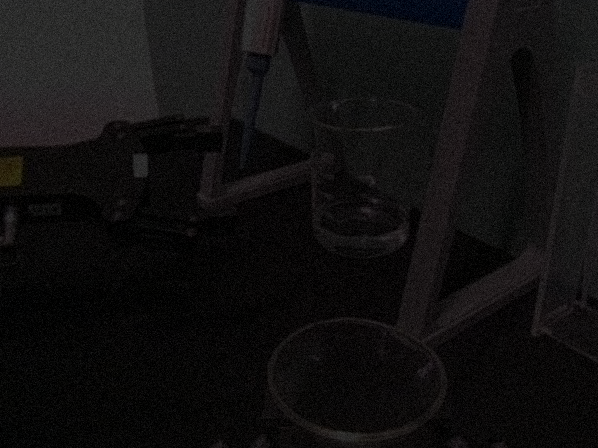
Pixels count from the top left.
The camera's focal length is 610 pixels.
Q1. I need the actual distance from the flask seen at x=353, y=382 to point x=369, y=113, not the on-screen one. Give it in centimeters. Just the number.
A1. 39.9

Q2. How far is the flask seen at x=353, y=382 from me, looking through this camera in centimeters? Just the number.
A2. 16.8

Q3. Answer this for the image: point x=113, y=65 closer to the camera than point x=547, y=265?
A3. No.

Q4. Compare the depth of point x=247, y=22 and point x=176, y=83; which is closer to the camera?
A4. point x=247, y=22

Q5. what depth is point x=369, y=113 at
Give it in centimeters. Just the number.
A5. 53.8

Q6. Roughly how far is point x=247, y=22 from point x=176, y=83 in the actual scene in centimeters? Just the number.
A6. 54.4

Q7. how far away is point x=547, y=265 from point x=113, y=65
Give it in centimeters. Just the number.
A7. 85.0

